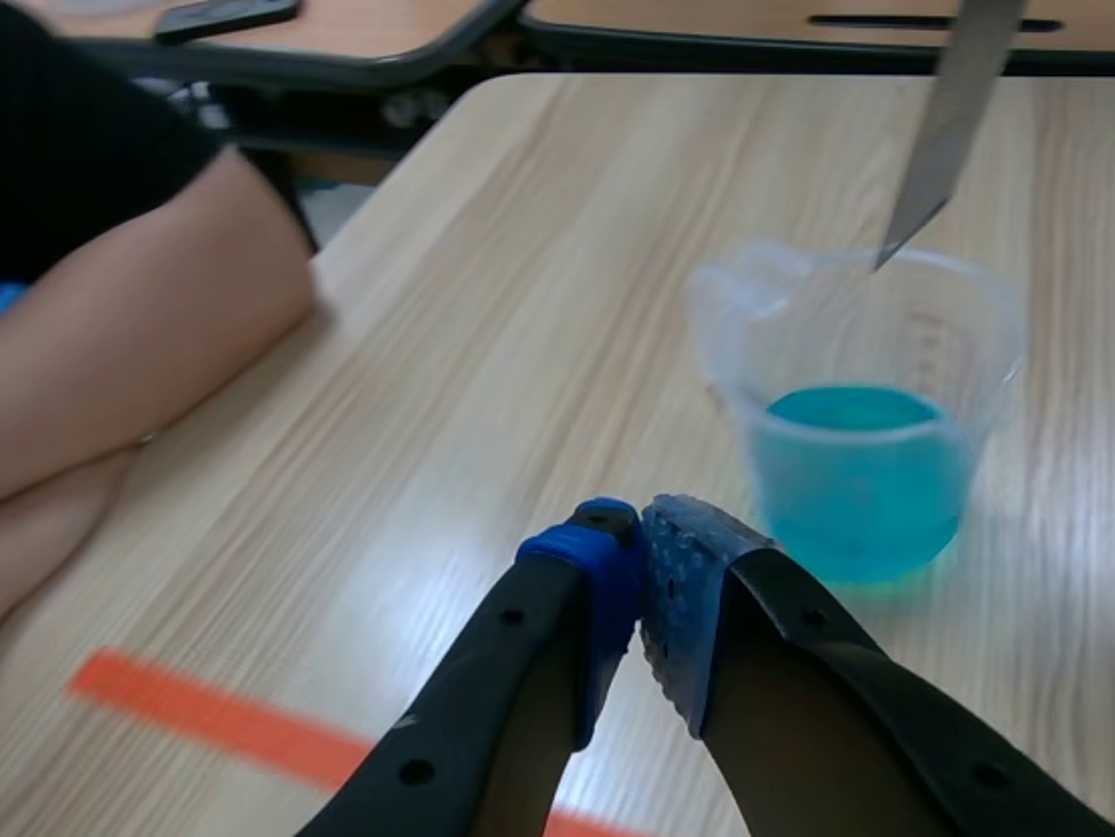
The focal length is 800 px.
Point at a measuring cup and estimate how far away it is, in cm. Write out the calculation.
Pixel: (859, 382)
Edge pixels: (843, 580), (861, 250)
Span in the image = √((861 − 843)² + (580 − 250)²) = 330 px
Real span ≈ 11.4 cm
Distance from the camera = focal length × real span ÷ span in the image = 800 × 11.4 ÷ 330 = 27.6 cm
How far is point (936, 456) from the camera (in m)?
0.24
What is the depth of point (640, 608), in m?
0.12
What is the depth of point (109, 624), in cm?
33.1
